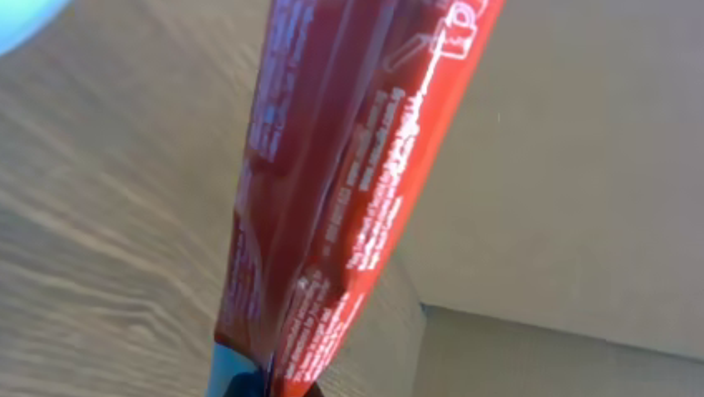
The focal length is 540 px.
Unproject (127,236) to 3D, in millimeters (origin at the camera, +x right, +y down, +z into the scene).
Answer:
(-76, 13, 175)

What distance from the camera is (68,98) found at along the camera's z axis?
0.480ft

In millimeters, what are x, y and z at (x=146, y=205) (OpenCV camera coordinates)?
(-72, 2, 183)

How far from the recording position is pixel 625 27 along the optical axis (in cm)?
25.3

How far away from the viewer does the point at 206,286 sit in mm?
223

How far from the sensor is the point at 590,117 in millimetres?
314

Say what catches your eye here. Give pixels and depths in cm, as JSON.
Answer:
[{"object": "red packet", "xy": [337, 160], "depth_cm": 7.1}, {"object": "tan cardboard wall", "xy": [620, 128], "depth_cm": 31.8}]

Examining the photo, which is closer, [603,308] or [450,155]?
[450,155]

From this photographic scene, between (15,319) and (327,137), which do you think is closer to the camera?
(327,137)

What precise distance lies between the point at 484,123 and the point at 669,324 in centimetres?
37.0

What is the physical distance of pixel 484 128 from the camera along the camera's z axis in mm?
347

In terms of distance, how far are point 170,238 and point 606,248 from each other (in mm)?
375

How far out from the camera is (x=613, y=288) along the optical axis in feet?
1.727

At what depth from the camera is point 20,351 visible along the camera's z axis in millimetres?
139

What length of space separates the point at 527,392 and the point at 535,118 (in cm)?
45.8

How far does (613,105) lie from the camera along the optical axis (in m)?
0.302

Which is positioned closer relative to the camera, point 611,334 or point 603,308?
point 603,308

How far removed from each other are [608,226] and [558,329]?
11.50 inches
